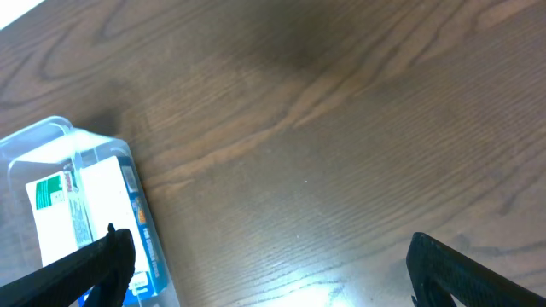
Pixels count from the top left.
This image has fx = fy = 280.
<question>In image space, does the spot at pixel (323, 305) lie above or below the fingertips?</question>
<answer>below</answer>
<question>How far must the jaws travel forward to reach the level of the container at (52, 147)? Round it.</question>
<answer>23 cm</answer>
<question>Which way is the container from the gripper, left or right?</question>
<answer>left</answer>
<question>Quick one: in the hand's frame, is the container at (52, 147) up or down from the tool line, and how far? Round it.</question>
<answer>6 cm down</answer>
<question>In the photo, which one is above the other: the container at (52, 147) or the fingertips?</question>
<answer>the container at (52, 147)</answer>
